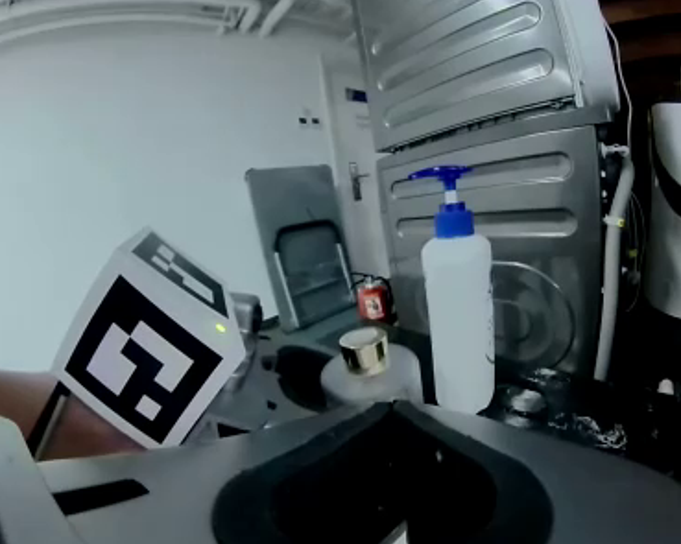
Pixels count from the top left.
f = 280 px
How far does the surface at column 602, row 58 lie from the point of view of this shot?
=> 25.5cm
I need to know which is nearer the camera, the surface at column 445, row 246 or the surface at column 521, row 205.
=> the surface at column 445, row 246
Distance of the surface at column 351, row 399 relative to the surface at column 445, row 246?
=> 12.1cm
what is distance between the surface at column 227, row 401 and the surface at column 602, row 58
=> 62.6cm
Please report the distance between the lens and the surface at column 375, row 391.
=> 15.2cm
What's the z-distance of the surface at column 227, row 401 from the camera?
=> 11.9cm
Give an estimate of the distance between the surface at column 521, row 205 and the surface at column 375, row 391.
=> 43.1cm
Has the surface at column 351, row 399 got more than 20cm of space between it and the camera?
=> no
